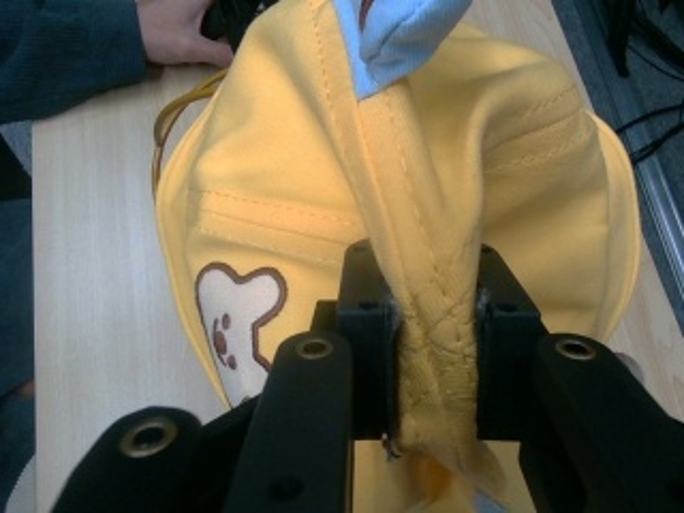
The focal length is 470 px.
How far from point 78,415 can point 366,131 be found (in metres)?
0.40

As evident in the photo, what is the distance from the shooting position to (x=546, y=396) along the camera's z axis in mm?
67

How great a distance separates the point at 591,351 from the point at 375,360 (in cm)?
3.5

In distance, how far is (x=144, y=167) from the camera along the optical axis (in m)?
0.45

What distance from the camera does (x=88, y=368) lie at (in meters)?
0.40

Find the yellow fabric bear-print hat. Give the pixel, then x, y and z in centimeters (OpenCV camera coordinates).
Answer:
(454, 182), at (2.3, -1.5, 9.2)

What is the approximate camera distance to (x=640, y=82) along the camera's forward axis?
4.335 feet

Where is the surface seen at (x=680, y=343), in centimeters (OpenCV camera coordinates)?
(34.9, 8.9, 45.4)

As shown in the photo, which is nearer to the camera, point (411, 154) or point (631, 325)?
point (411, 154)

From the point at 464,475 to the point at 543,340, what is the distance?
0.03 m

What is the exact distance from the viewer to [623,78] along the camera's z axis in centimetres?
132.0

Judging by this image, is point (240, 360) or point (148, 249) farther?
point (148, 249)

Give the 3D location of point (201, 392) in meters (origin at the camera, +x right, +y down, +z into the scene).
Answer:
(-0.118, 0.115, 0.402)

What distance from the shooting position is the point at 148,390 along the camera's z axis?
1.308 ft

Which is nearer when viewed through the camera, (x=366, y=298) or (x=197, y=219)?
(x=366, y=298)

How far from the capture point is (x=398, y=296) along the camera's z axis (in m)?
0.09

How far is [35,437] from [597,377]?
0.49m

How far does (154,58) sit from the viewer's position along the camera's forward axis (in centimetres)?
45.9
